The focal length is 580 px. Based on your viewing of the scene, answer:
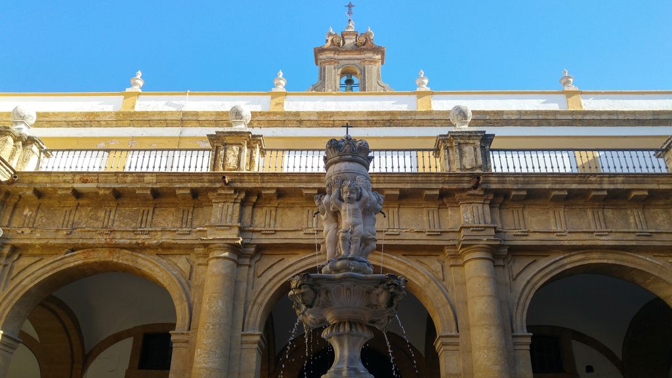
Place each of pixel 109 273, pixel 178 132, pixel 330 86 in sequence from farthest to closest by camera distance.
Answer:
pixel 330 86 → pixel 178 132 → pixel 109 273

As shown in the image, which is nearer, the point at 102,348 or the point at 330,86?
the point at 102,348

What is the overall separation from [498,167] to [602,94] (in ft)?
19.1

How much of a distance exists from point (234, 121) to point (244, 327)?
4.11 metres

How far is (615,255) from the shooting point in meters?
9.90

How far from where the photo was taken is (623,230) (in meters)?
10.0

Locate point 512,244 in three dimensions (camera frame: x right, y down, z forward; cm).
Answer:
(301, 95, 990)

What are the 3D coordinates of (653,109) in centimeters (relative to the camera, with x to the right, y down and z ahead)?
(804, -202, 1470)

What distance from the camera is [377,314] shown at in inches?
226

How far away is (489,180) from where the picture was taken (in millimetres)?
10094

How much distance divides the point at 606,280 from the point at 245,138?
7911mm

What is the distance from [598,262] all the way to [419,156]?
3.84 metres

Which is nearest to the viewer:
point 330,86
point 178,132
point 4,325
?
point 4,325

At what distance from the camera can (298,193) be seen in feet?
34.0

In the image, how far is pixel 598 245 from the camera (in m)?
9.90

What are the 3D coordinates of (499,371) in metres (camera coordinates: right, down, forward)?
(2.44, 2.73, 8.69)

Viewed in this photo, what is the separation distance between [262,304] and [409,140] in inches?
245

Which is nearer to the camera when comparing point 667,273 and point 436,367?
point 667,273

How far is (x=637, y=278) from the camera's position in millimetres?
10078

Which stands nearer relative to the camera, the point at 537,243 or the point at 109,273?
the point at 537,243

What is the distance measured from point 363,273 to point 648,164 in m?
8.11

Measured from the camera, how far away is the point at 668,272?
385 inches

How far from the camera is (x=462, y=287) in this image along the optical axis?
9.71 meters
